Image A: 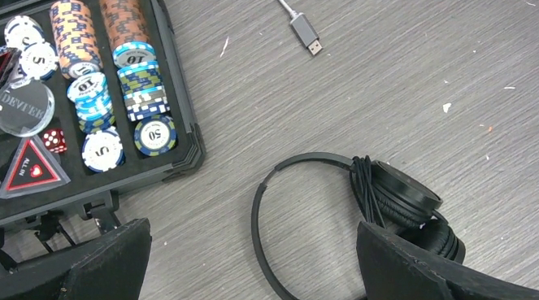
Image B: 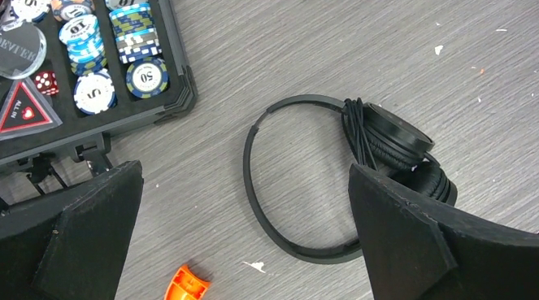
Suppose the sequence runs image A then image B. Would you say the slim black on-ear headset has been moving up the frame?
Yes
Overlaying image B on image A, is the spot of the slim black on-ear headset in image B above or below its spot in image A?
Above
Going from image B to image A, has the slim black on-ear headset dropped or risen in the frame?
Dropped
